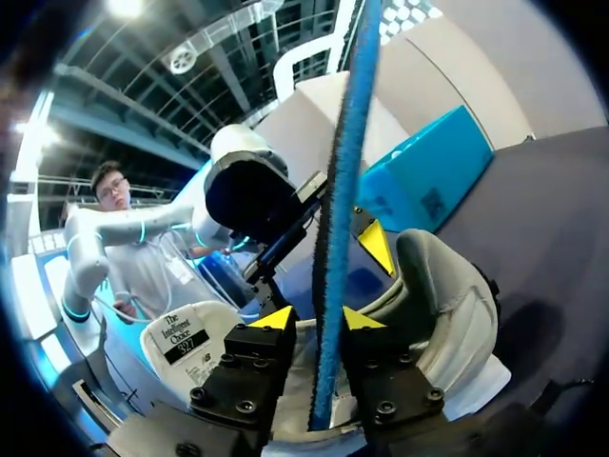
point (237,318) z distance from camera ... 11.9 centimeters.
range to point (291,121) ... 159.1 centimeters.
estimated depth of point (367,187) ... 39.1 centimeters.
range to point (243,117) ... 547.1 centimeters.
camera depth of point (255,116) ... 550.6 centimeters.
point (469,220) distance from lens ... 24.2 centimeters.
point (469,220)–point (367,187) distance ... 21.2 centimeters.
point (372,221) range from camera ... 16.3 centimeters.
